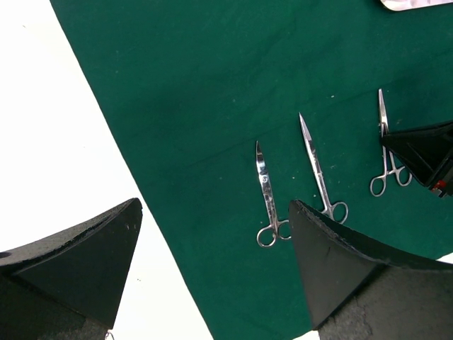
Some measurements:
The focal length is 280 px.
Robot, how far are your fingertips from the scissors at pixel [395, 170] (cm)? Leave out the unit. 31.8
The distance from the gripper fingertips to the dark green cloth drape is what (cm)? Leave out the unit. 17.9
